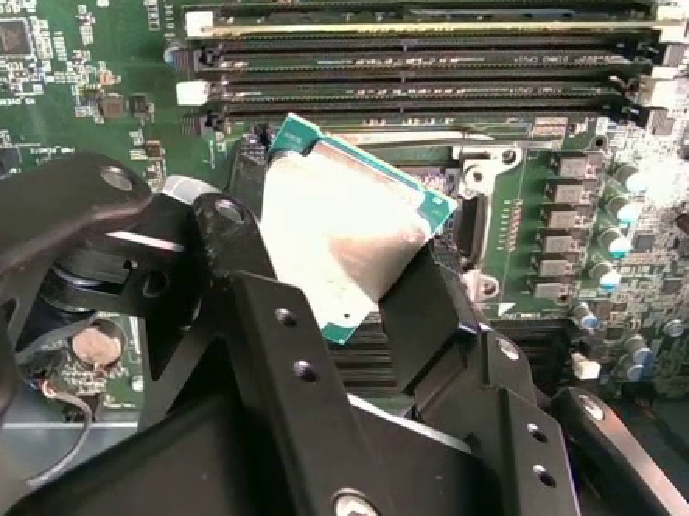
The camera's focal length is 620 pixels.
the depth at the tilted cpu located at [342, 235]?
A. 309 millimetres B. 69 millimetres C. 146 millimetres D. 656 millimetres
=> C.
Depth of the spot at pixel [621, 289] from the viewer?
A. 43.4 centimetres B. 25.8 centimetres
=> B.
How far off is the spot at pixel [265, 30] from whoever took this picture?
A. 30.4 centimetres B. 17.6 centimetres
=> B.
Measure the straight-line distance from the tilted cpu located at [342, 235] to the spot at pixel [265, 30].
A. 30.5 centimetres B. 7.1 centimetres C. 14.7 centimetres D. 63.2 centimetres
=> B.
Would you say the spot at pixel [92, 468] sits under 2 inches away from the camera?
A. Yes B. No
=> B.
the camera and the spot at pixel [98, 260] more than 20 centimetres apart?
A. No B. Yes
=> A.
